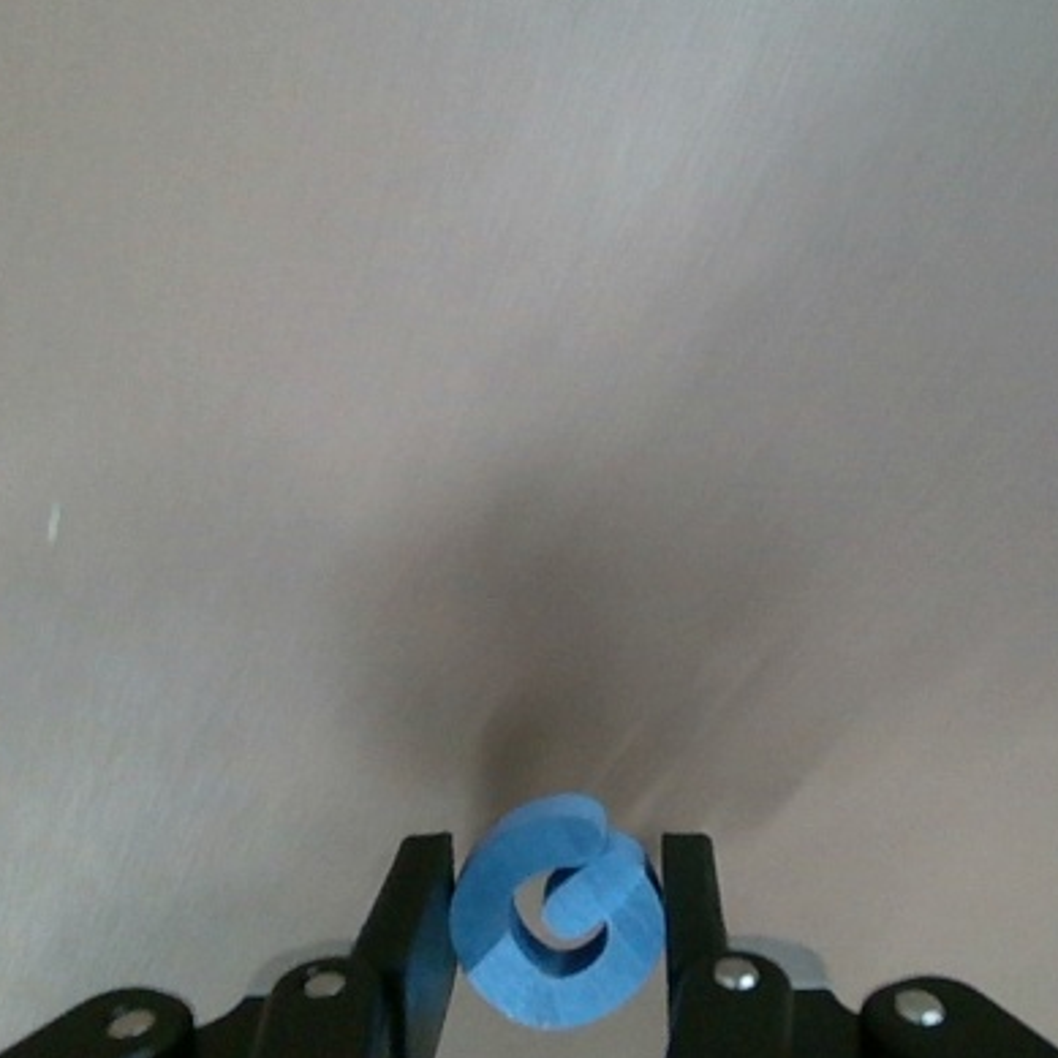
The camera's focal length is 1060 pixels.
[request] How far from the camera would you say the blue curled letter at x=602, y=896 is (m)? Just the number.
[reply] 0.147
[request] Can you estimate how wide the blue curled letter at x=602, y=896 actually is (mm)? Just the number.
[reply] 30
